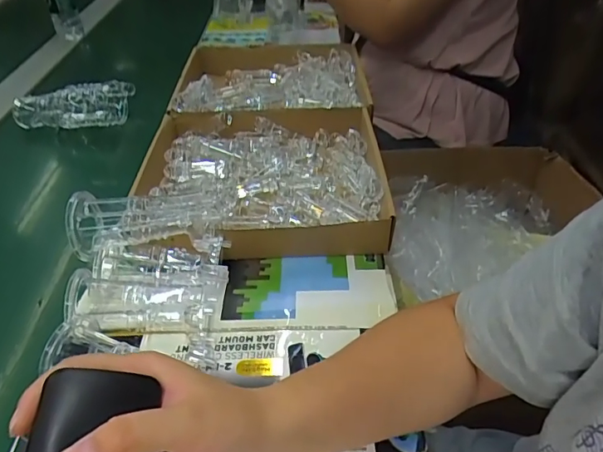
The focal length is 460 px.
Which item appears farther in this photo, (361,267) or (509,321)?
(361,267)

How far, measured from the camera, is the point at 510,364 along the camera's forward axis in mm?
338

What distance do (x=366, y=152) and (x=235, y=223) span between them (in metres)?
0.226

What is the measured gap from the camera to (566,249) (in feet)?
0.994

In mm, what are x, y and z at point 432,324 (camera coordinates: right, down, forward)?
(108, 81, 384)

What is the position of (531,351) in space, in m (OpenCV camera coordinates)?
(0.155, 0.084, 0.313)

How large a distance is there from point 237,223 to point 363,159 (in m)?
0.217

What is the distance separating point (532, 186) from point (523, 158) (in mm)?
60

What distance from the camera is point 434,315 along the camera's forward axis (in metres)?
0.394

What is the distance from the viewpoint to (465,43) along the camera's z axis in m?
0.874

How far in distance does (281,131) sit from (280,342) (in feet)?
1.185

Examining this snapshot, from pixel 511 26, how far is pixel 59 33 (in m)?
1.068

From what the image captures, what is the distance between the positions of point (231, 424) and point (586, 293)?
220mm

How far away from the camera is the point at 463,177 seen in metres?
0.862

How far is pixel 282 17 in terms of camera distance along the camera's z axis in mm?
1112

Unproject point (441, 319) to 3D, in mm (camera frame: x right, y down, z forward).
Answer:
(117, 78, 388)

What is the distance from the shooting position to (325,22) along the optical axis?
1273mm

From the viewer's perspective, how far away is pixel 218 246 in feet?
1.695

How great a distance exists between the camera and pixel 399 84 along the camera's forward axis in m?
0.995

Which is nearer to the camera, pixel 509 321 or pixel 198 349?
pixel 509 321

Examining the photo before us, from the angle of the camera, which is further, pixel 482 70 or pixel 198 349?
pixel 482 70

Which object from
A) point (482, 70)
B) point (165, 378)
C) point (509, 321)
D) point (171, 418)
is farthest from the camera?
point (482, 70)

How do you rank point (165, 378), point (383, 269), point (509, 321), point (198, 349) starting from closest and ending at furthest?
1. point (165, 378)
2. point (509, 321)
3. point (198, 349)
4. point (383, 269)
